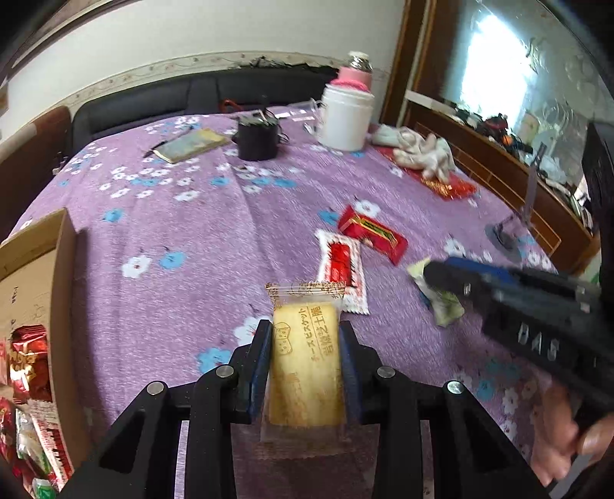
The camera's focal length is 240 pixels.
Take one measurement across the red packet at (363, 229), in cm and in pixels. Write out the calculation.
Physical size: about 6.7 cm
Endpoints: (340, 215), (404, 253)
Apparent size = sqrt((404 - 340)^2 + (253 - 215)^2) = 74 px
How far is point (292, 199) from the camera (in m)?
0.231
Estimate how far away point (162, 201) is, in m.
0.212
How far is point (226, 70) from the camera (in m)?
0.966
